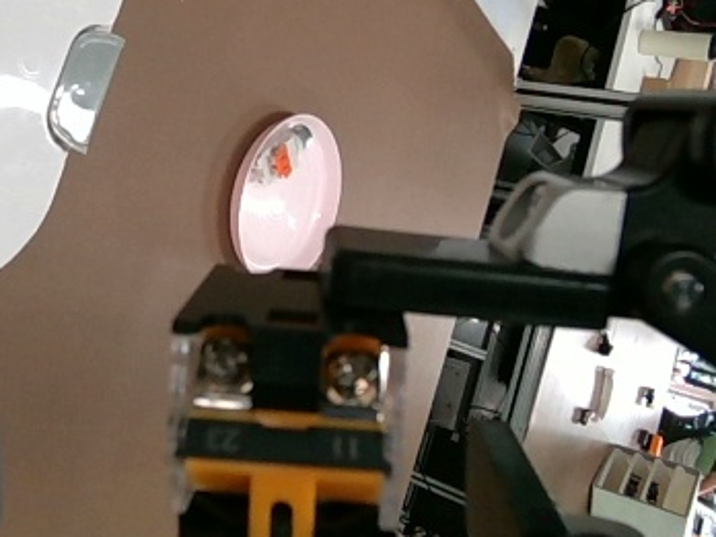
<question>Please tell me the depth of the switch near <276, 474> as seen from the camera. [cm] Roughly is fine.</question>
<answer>The switch near <276, 474> has a depth from the camera of 15cm.</answer>
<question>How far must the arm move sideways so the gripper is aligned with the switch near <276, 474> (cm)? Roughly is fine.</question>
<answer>Relative to the jaws, the side-to-side position of the switch near <276, 474> is 1cm right.</answer>
